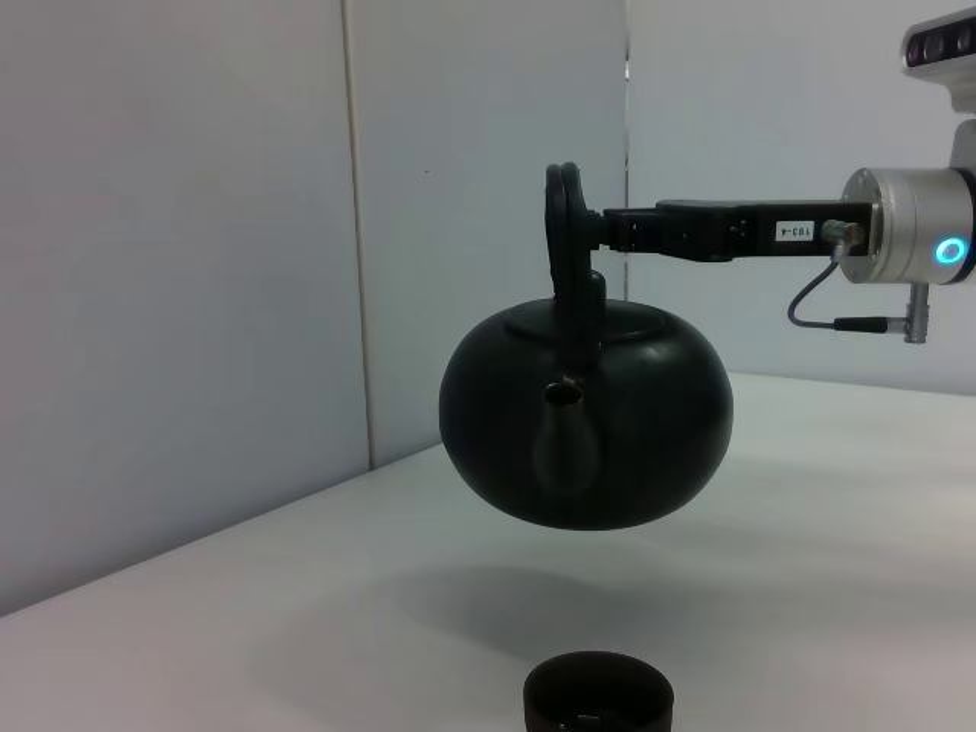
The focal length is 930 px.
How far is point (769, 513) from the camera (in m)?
0.545
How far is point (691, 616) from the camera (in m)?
0.425
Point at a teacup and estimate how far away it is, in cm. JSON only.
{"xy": [598, 700], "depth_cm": 34.1}
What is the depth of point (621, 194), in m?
0.905
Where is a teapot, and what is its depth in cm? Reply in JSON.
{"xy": [587, 420], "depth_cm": 34.3}
